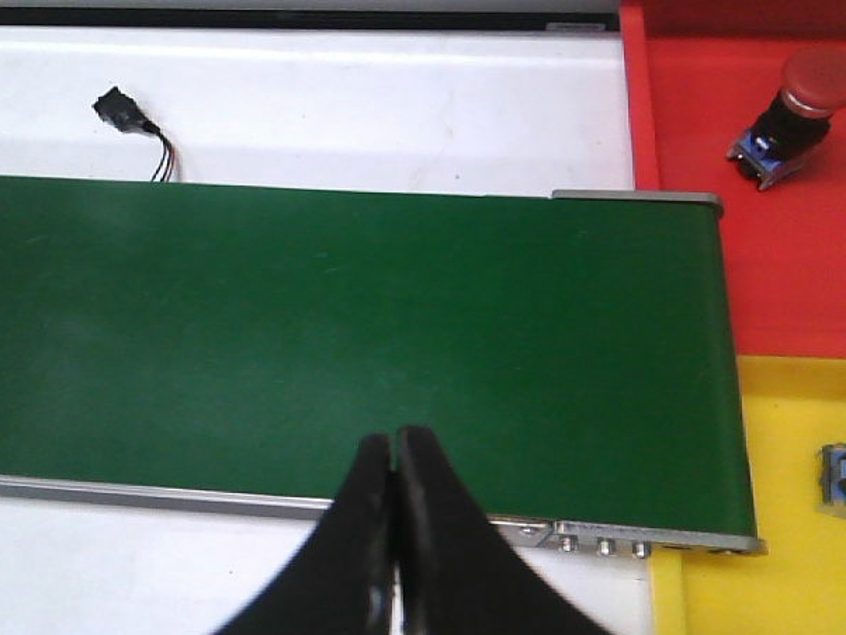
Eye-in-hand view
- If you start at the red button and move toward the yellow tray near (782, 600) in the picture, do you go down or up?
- down
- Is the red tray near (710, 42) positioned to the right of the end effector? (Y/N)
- Y
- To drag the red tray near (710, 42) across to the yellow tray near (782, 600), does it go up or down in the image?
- down
